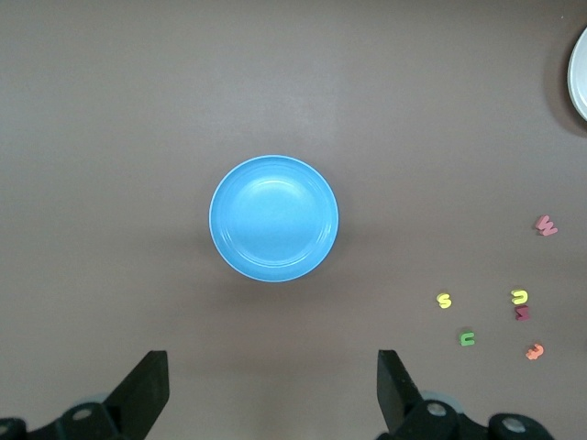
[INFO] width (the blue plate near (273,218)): 20.0 cm
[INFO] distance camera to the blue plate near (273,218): 56.7 cm
